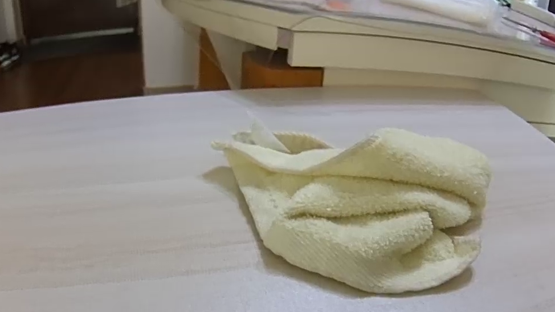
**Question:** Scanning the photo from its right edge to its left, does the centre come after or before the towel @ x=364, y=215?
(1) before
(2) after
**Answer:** 2

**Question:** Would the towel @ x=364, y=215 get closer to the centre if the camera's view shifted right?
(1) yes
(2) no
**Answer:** 1

